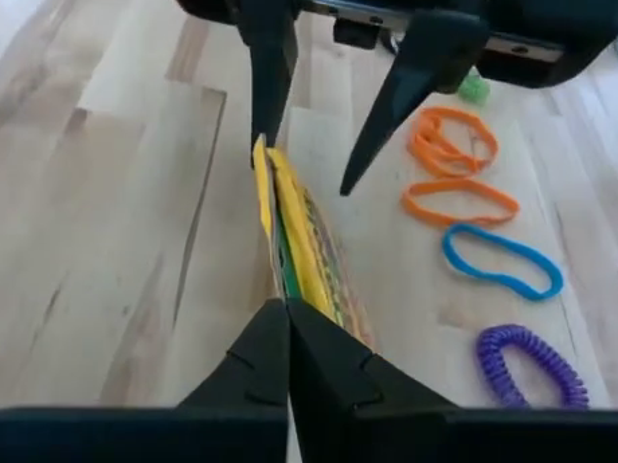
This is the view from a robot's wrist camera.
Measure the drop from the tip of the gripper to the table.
3.7 in

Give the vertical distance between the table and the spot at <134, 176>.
0.0 in

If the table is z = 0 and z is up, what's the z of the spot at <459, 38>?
4.5 in

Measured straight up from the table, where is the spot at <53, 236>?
0.0 in

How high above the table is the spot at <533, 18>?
4.9 in

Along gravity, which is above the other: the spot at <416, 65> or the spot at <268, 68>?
the spot at <416, 65>

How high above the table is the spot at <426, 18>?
4.5 in

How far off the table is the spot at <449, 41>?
4.4 in

